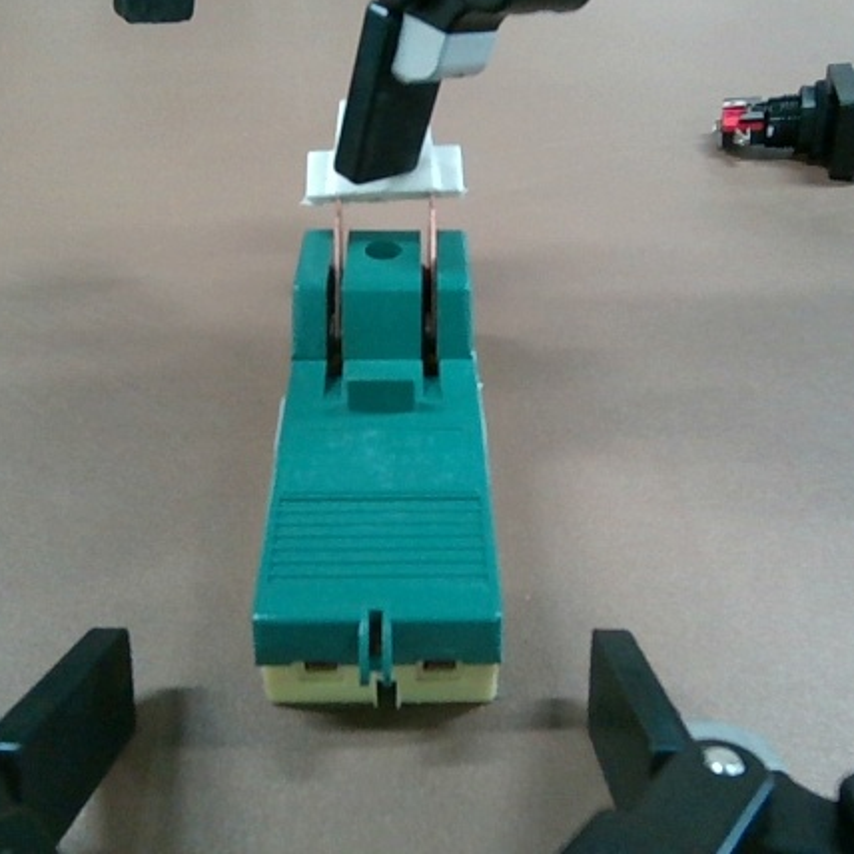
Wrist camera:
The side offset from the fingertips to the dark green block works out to 0.004 m right.
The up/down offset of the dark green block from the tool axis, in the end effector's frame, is 0.039 m up.
